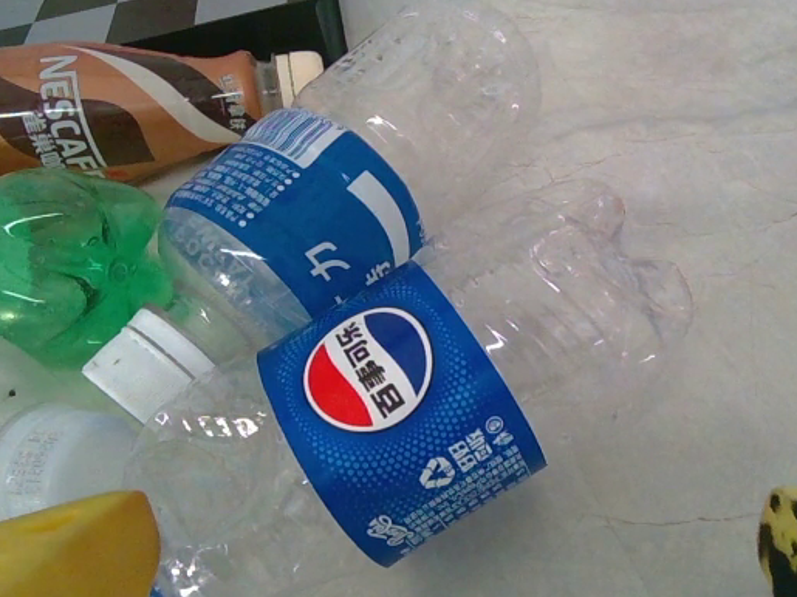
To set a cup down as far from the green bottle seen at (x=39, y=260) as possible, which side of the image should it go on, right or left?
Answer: right
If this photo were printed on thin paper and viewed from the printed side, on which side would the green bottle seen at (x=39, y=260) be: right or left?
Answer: left
